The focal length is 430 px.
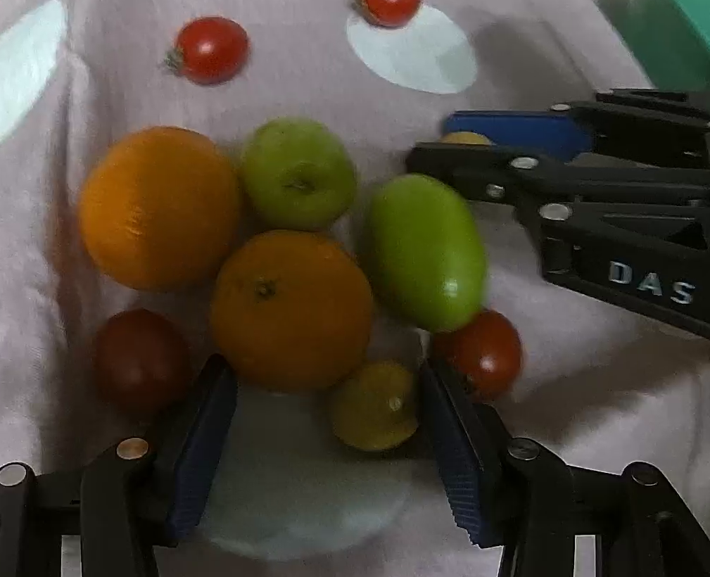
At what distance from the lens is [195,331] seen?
0.119 metres

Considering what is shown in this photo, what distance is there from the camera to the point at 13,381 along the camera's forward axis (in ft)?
0.268

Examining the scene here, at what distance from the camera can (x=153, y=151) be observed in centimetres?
9.6

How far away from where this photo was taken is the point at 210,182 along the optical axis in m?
0.103

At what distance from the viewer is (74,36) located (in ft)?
0.355

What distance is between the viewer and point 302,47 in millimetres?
169

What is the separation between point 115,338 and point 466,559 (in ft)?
0.352

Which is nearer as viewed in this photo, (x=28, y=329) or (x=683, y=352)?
(x=28, y=329)

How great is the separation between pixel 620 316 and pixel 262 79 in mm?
184

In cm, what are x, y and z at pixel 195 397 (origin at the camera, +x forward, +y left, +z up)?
(9.2, 3.6, -2.5)

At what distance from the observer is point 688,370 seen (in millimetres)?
131

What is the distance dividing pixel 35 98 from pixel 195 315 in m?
0.092

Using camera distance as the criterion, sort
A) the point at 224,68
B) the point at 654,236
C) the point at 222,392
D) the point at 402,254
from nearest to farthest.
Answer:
the point at 654,236, the point at 222,392, the point at 402,254, the point at 224,68

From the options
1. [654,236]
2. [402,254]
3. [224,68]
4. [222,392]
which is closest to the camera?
[654,236]

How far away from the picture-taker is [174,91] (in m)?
0.144

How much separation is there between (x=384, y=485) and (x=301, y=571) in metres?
0.029

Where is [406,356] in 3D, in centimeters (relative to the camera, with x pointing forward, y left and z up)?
(13.6, -1.6, -2.2)

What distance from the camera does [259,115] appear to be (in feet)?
0.501

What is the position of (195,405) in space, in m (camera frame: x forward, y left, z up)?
(0.089, 0.035, -0.027)

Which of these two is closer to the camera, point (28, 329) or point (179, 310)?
point (28, 329)

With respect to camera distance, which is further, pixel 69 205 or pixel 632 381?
pixel 632 381

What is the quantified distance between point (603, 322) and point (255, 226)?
0.474 ft

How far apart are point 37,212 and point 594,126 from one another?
18.4 centimetres
